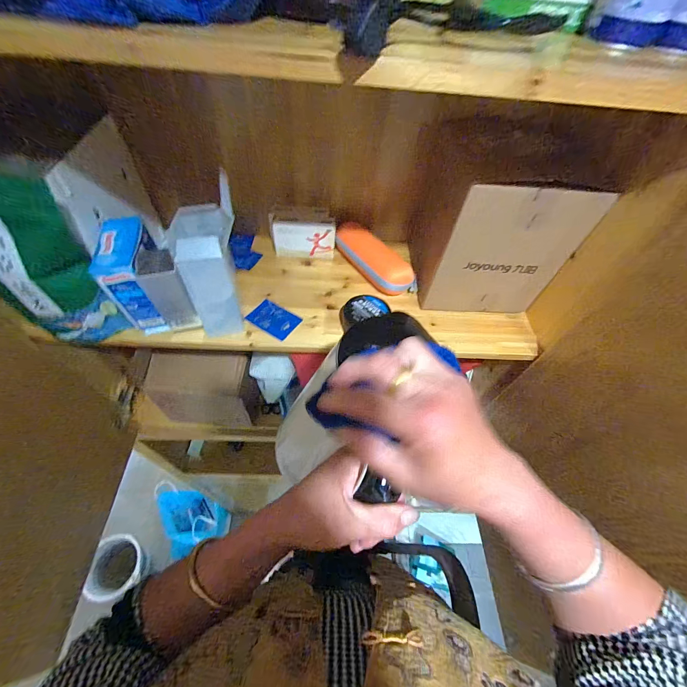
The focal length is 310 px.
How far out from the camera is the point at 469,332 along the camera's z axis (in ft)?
1.921

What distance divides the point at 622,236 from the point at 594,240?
38 millimetres

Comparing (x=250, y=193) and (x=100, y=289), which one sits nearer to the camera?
(x=100, y=289)

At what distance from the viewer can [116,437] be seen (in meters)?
0.744

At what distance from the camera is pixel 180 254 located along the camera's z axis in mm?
466

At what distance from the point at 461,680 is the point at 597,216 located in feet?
1.775

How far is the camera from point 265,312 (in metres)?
0.573

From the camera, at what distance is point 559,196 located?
0.420m

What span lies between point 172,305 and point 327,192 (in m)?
0.377

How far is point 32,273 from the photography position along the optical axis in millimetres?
399

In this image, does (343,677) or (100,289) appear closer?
(343,677)

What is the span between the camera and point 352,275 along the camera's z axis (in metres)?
0.647

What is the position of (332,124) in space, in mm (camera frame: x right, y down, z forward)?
(-20, -398, 569)

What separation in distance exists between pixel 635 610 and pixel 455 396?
8.26 inches

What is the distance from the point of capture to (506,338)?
0.572 m

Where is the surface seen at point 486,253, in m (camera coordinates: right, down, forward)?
(0.227, -0.143, 0.498)

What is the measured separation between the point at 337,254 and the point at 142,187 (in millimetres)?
386

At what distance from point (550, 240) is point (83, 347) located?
0.786 m

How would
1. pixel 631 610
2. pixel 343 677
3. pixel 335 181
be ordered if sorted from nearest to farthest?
pixel 343 677
pixel 631 610
pixel 335 181

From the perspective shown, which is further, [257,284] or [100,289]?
[257,284]

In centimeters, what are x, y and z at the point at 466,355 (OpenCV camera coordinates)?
(22.7, 2.3, 57.6)

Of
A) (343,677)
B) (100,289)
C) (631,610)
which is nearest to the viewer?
(343,677)

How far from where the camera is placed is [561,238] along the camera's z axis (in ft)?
1.552
